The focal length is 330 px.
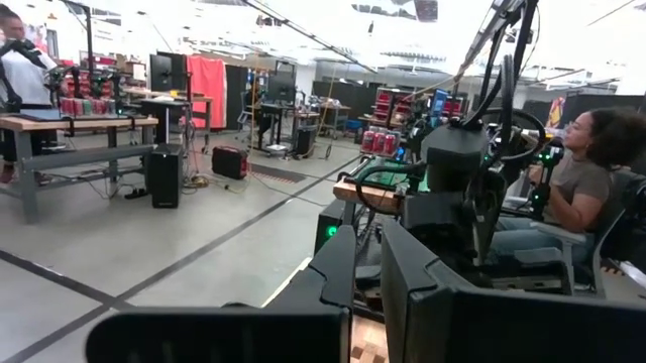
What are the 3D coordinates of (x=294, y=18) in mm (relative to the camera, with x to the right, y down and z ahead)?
(-486, -2614, 5132)

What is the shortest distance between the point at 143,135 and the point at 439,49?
427.7cm

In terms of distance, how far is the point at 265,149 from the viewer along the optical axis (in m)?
5.606

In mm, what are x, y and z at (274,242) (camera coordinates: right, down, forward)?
(-445, 509, 2855)

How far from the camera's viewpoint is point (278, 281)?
7.532 ft

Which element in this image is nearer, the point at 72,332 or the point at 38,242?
the point at 72,332

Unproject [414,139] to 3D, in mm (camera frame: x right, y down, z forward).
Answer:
(528, -264, 1934)

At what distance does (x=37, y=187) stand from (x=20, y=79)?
91.2cm

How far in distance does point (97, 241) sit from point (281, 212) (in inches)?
65.02

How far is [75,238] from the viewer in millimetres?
2482

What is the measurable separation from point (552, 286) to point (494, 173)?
12.5 centimetres

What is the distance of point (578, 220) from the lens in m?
1.652

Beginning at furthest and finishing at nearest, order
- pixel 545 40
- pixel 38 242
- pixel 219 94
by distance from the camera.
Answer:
pixel 219 94
pixel 545 40
pixel 38 242

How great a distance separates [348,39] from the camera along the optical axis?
5246 mm

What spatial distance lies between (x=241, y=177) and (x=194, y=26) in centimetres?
262.4

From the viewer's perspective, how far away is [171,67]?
153.15 inches

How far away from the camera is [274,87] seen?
5568 millimetres

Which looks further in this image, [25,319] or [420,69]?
[420,69]

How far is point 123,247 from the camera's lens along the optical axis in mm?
2453

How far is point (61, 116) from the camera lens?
2693 millimetres

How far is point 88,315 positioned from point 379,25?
5.082 m

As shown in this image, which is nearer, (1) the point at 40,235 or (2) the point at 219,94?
(1) the point at 40,235

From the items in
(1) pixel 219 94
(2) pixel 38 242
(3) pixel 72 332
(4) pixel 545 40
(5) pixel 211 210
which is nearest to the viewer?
(3) pixel 72 332
